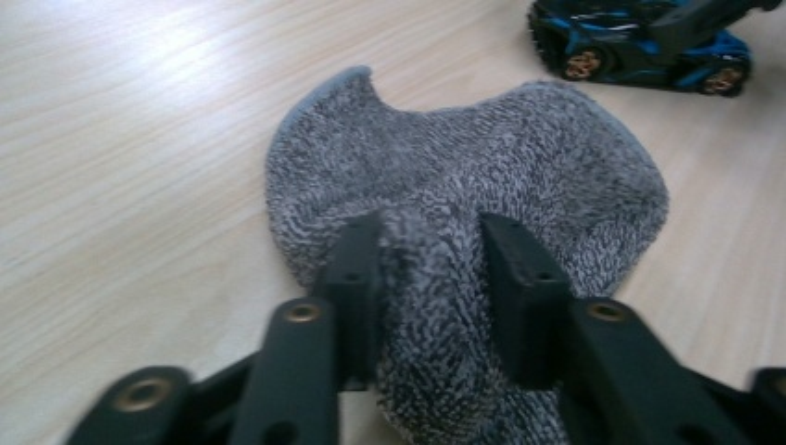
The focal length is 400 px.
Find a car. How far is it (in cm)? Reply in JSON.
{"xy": [599, 45], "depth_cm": 21.7}
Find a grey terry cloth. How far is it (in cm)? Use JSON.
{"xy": [527, 156], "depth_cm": 11.9}
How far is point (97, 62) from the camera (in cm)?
19.0
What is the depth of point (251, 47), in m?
0.21
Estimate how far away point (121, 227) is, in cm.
14.7
